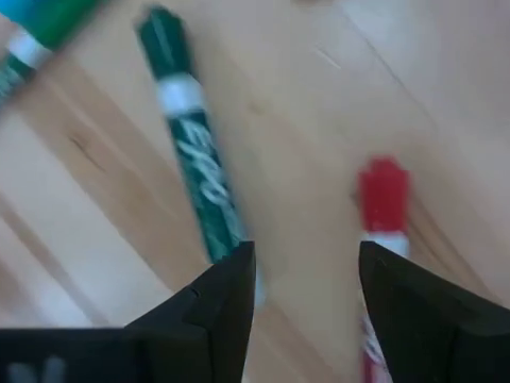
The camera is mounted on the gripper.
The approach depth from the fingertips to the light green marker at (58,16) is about 2.2 inches.
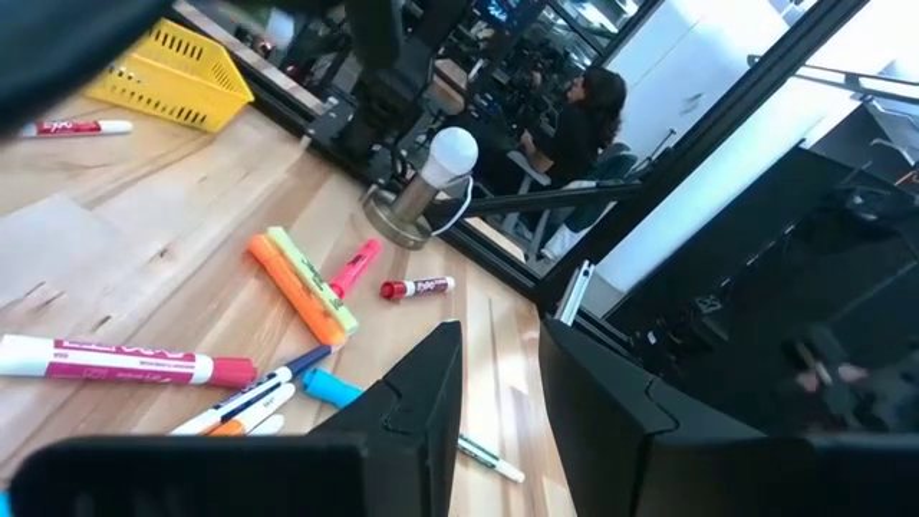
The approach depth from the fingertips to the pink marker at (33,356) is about 3.8 inches.
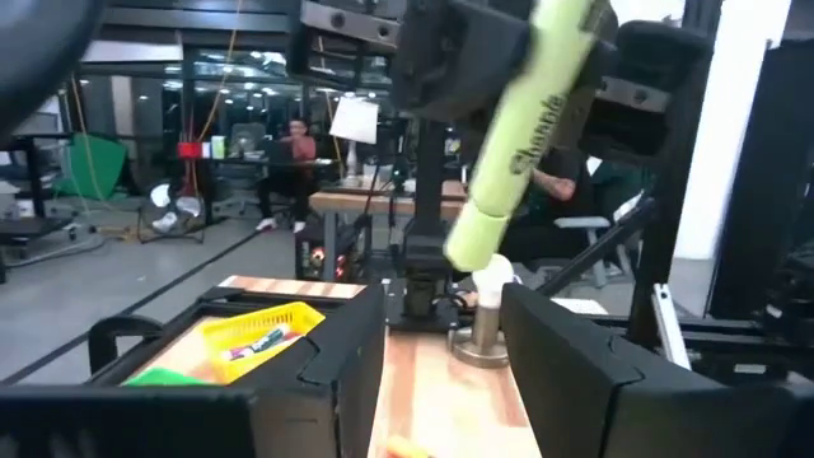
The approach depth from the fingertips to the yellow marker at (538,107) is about 1.1 inches.
